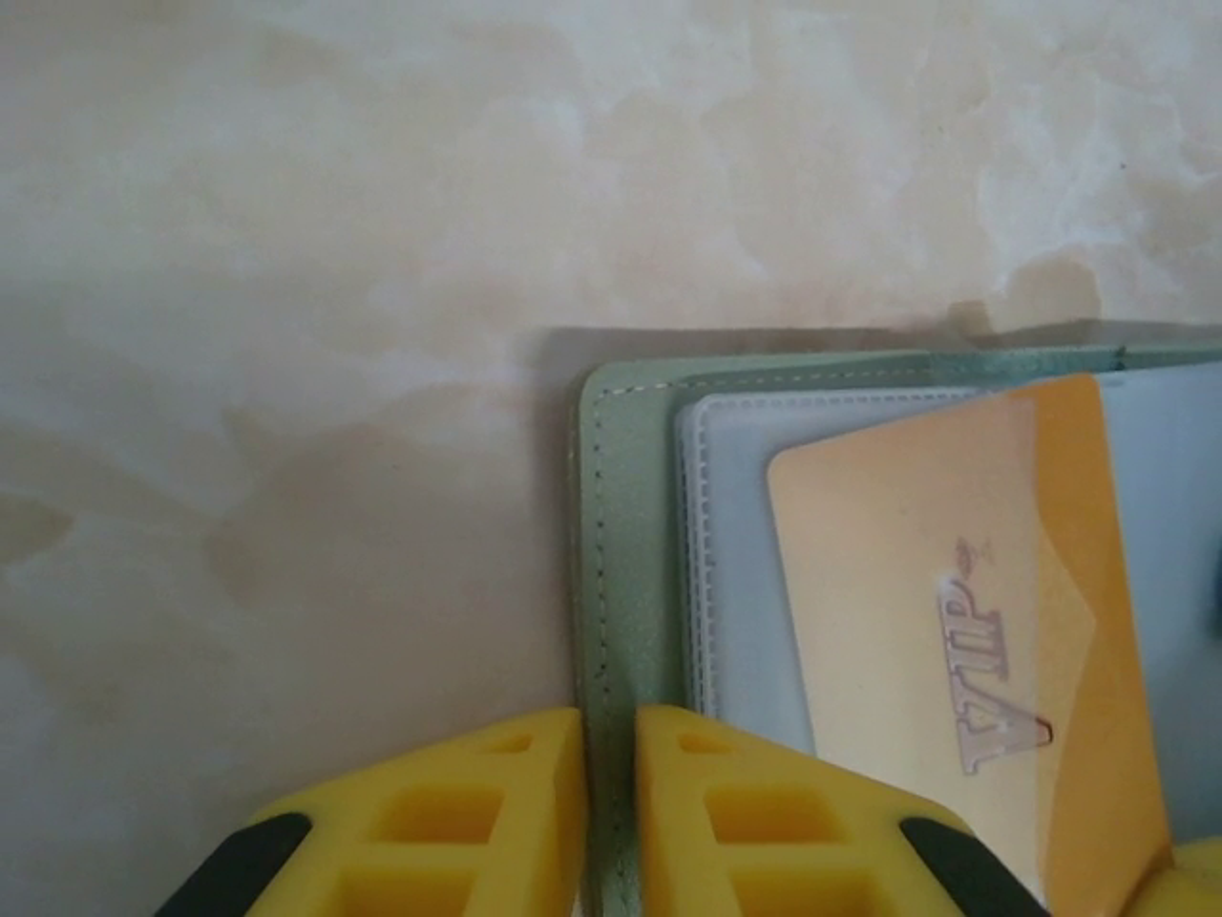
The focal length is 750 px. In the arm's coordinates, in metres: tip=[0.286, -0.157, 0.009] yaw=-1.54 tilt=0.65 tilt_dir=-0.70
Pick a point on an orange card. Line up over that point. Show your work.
Orange card: pixel (957, 581)
Spot straight below the gripper: (604, 739)
Gap right in the picture ≈ 0.047 m
Gap up in the picture ≈ 0.019 m
Picture right, in the arm's axes = (cos(yaw), sin(yaw)) = (cos(-1.54), sin(-1.54)) = (0.031, -1.000)
Picture up, in the arm's axes = (-sin(yaw), cos(yaw)) = (1.000, 0.031)
Move = gap right × picture right + gap up × picture up = 0.047 × (0.031, -1.000) + 0.019 × (1.000, 0.031) = (0.020, -0.046) m
Target = tip + move = (0.286, -0.157) + (0.020, -0.046) = (0.306, -0.203) m
Length of the move = √(0.020² + (-0.046)²) = 0.050 m
Lined up already (within 0.02 m)? 0.050 ≥ 0.02, so no
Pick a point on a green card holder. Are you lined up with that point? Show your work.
Green card holder: pixel (625, 533)
Spot straight below the gripper: (604, 739)
Gap right in the picture ≈ 0.001 m
Gap up in the picture ≈ 0.026 m
Picture right, in the arm's axes = (cos(yaw), sin(yaw)) = (cos(-1.54), sin(-1.54)) = (0.031, -1.000)
Picture up, in the arm's axes = (-sin(yaw), cos(yaw)) = (1.000, 0.031)
Move = gap right × picture right + gap up × picture up = 0.001 × (0.031, -1.000) + 0.026 × (1.000, 0.031) = (0.026, 0.000) m
Target = tip + move = (0.286, -0.157) + (0.026, 0.000) = (0.312, -0.157) m
Length of the move = √(0.026² + 0.000²) = 0.026 m
Lined up (within 0.02 m)? 0.026 ≥ 0.02, so no
